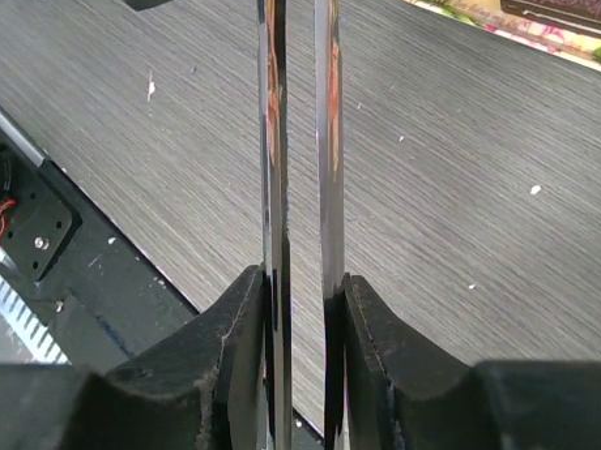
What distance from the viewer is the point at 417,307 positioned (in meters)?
0.289

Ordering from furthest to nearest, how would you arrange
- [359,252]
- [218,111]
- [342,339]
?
[218,111] → [359,252] → [342,339]

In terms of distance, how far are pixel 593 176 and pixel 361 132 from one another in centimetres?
13.0

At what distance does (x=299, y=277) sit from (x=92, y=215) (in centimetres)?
18.2

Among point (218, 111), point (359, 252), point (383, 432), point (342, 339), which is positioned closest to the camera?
point (383, 432)

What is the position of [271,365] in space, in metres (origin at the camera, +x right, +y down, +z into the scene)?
(-0.007, 0.034, 0.125)

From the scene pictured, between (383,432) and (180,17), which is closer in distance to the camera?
(383,432)

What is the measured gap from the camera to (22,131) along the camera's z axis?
44.2 centimetres

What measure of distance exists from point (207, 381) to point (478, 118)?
0.829ft

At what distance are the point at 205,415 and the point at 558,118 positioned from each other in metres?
0.261

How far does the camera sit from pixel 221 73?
35.7cm

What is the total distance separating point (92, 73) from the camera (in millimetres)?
410

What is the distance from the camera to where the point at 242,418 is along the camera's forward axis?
0.097 metres

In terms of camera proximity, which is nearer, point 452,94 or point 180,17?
point 452,94

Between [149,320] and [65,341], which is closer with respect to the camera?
[149,320]

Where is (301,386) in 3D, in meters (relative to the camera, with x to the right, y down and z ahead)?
(0.001, 0.100, 0.315)

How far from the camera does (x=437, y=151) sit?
0.953ft

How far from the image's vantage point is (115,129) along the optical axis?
0.395 m

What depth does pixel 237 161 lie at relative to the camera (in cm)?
34.7

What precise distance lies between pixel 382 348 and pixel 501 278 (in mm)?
206

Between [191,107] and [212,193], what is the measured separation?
6.6 cm

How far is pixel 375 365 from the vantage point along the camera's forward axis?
0.081m

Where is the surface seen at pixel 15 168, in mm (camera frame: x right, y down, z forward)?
(-237, -47, 428)
